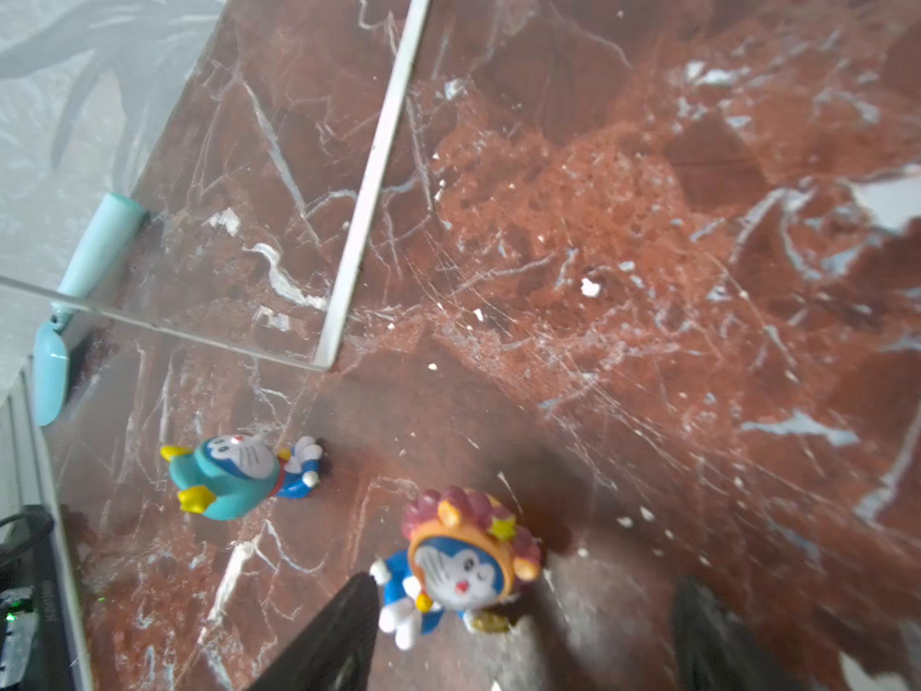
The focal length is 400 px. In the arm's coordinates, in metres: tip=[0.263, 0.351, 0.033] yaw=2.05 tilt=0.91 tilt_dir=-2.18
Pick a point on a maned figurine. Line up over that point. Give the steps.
Maned figurine: pixel (471, 557)
Spot straight below the gripper: (556, 577)
Error right in the image ≈ -0.011 m
Error up in the image ≈ 0.007 m
Image right, in the arm's axes = (cos(yaw), sin(yaw)) = (cos(2.05), sin(2.05)) = (-0.461, 0.887)
Image up, in the arm's axes = (-sin(yaw), cos(yaw)) = (-0.887, -0.461)
Move = error right · image right + error up · image up = -0.011 · (-0.461, 0.887) + 0.007 · (-0.887, -0.461) = (-0.001, -0.013) m
New position = tip + move = (0.263, 0.351) + (-0.001, -0.013) = (0.262, 0.338) m
Length of the move = √((-0.001)² + (-0.013)²) = 0.013 m
Lined up to begin with (within 0.02 m)? 0.013 < 0.02, so yes
